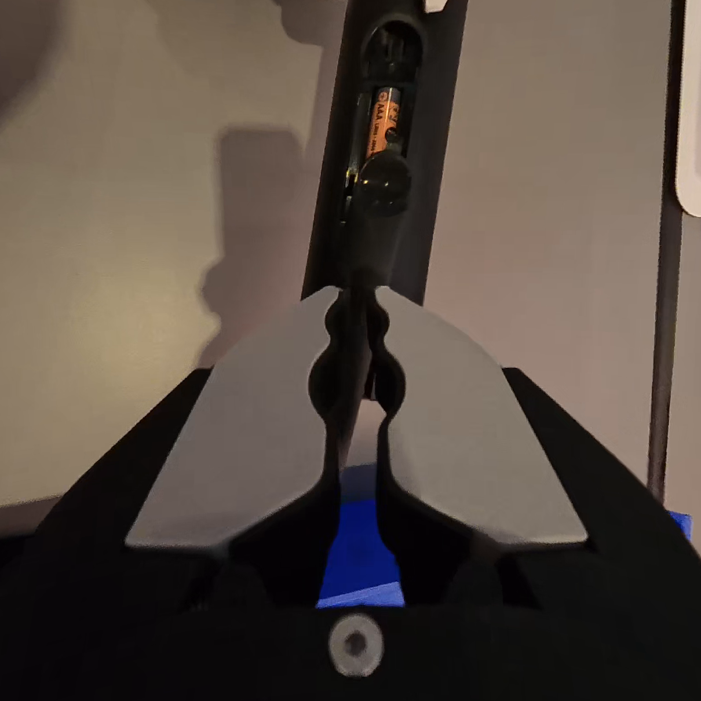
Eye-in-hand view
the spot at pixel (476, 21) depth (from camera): 28.7cm.
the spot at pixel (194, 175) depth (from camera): 25.8cm.
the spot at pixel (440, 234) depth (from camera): 30.8cm.
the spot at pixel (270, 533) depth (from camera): 6.9cm.
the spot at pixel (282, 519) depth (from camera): 7.0cm.
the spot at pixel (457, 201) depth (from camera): 30.7cm.
